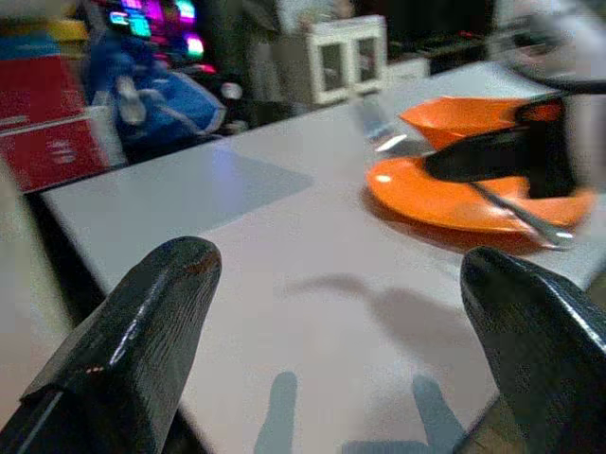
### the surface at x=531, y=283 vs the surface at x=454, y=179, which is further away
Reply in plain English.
The farther one is the surface at x=454, y=179.

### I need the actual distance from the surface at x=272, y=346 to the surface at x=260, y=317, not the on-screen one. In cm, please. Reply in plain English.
Just about 3.2 centimetres.

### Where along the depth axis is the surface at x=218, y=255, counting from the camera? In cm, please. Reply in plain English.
Roughly 9.8 centimetres.

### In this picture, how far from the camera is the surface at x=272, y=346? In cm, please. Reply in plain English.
About 25.6 centimetres from the camera.

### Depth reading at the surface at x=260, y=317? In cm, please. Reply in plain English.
It's 28.4 centimetres away.

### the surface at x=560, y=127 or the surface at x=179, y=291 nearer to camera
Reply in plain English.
The surface at x=179, y=291.

